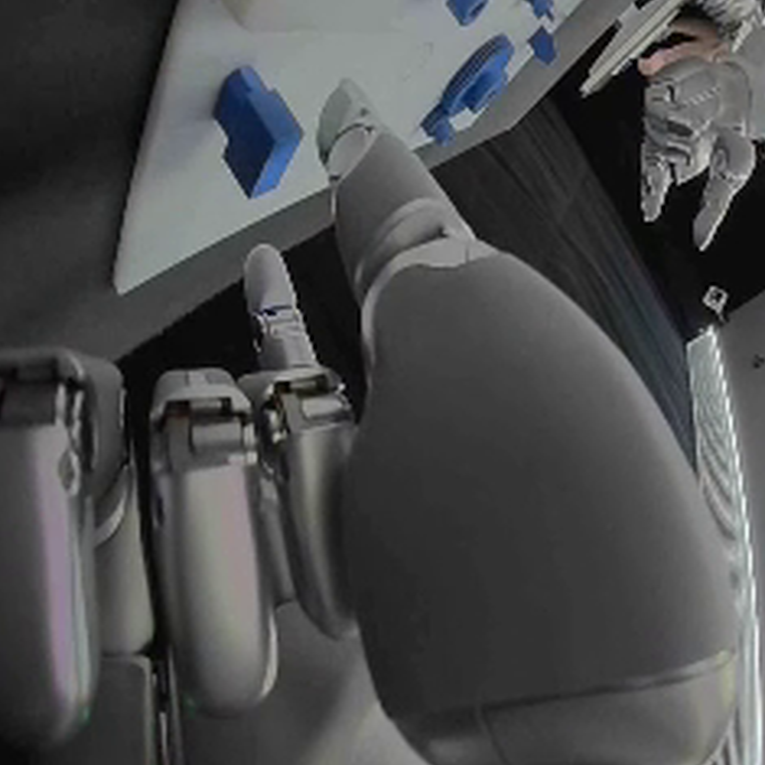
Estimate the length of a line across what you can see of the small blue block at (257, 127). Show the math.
Actual span ≈ 2.1 cm
Endpoints: (227, 148), (286, 108)
Span in the image = √((286 − 227)² + (148 − 108)²) = 71 px
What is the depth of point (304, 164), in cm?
21.5
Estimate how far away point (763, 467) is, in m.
1.58
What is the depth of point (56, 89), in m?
0.08
